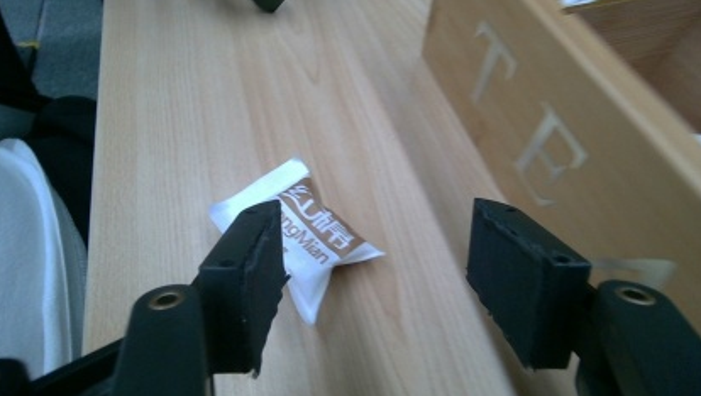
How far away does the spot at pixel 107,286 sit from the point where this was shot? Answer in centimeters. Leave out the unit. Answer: 15.4
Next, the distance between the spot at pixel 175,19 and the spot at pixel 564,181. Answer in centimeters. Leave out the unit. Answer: 25.7
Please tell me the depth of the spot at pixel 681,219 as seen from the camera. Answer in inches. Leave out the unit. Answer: 3.9
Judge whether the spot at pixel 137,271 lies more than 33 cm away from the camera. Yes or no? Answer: no
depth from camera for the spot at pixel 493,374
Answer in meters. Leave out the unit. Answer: 0.138
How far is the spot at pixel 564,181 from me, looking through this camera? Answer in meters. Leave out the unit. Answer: 0.136
